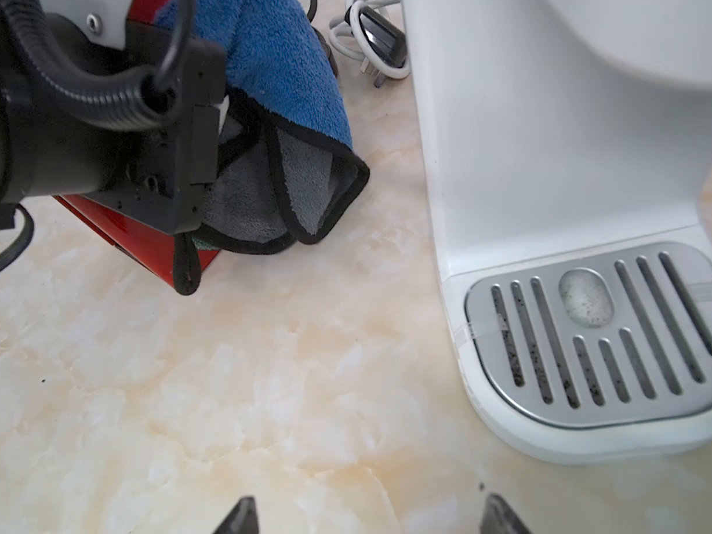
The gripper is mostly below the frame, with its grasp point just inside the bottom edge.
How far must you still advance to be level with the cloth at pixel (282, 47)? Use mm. 168 mm
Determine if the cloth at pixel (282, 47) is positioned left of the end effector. yes
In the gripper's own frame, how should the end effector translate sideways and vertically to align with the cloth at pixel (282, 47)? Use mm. left: 46 mm; up: 107 mm
